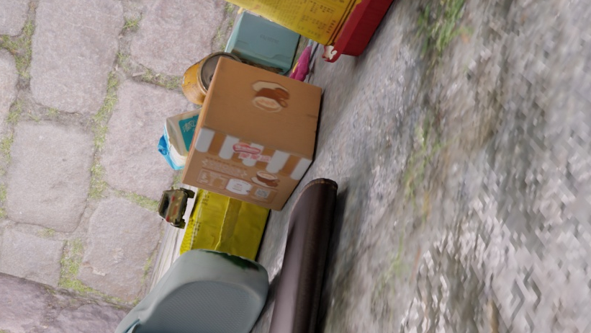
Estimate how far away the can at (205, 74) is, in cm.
83.5
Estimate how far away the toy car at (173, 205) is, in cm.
72.5
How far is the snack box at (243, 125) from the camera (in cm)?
56.8
